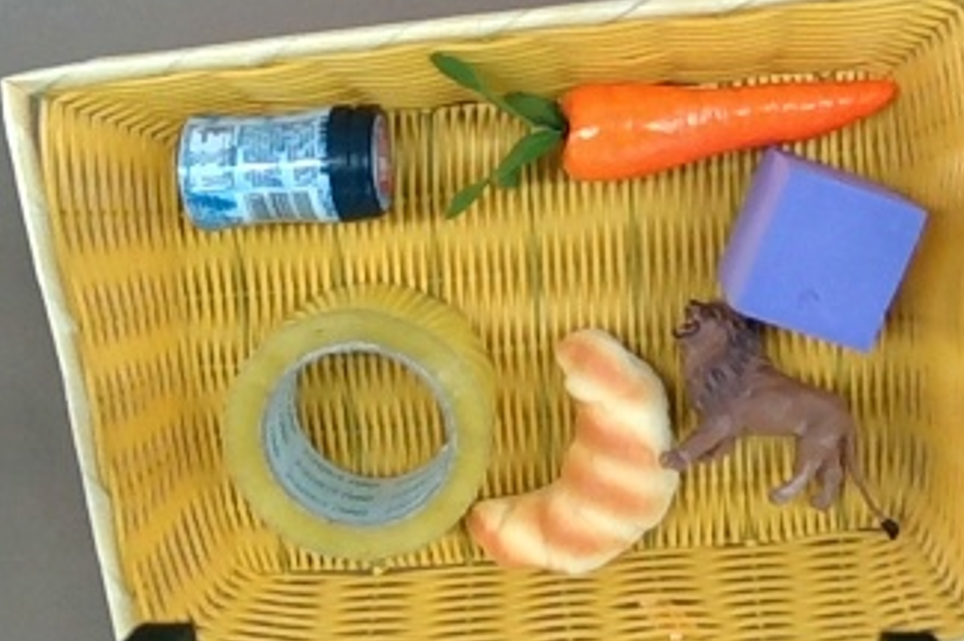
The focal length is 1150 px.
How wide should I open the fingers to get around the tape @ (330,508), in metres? Probably around 0.110 m.
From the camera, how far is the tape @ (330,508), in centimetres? Roughly 49.8 cm from the viewpoint.
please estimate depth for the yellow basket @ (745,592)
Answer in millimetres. Looks like 521 mm.
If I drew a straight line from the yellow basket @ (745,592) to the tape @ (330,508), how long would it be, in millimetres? Looks like 189 mm.
